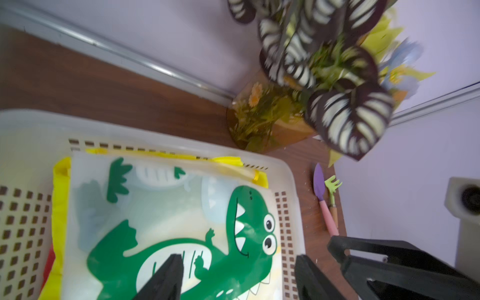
To line the gripper up with the raincoat at pixel (160, 208), it needs to move 0.072 m to the left.
The forward offset of the raincoat at pixel (160, 208) from the gripper's fingertips along the approach axis is 0.056 m.
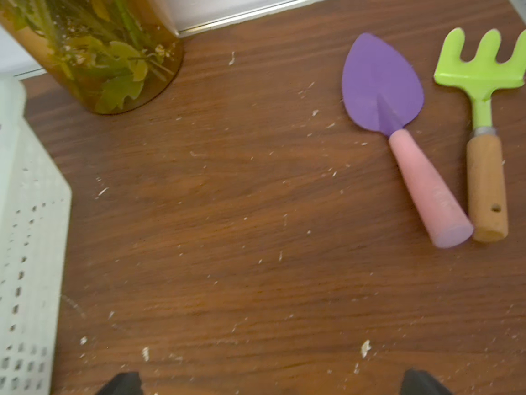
To line the gripper up with the purple trowel at pixel (383, 82), it needs to move 0.120 m to the right.
The forward offset of the purple trowel at pixel (383, 82) from the gripper's fingertips along the approach axis is 0.258 m.
